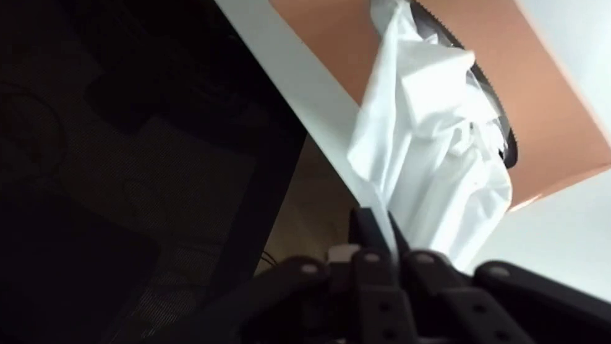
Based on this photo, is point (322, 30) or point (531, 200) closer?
point (322, 30)

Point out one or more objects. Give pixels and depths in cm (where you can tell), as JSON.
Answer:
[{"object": "tissue", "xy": [431, 112]}, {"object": "box", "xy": [542, 88], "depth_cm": 29.2}]

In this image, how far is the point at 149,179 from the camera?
0.553 metres

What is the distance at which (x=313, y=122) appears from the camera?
483mm

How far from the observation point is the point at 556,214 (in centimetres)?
48.3

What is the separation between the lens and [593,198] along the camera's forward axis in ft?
1.522

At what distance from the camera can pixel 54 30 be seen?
50.5cm

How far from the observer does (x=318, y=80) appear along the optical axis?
1.497 feet

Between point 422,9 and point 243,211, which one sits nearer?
point 422,9

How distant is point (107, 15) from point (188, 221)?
0.264m

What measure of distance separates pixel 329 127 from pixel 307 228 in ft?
3.711

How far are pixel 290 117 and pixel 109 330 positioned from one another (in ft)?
1.100

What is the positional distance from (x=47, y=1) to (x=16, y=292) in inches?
12.57

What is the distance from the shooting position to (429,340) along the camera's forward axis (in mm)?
98

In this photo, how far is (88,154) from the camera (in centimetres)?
51.6

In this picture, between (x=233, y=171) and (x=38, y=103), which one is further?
(x=233, y=171)

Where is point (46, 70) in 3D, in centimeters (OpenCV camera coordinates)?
(-28.6, -11.1, 49.7)

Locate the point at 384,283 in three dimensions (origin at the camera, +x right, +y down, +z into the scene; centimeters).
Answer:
(2.0, 2.8, 11.4)
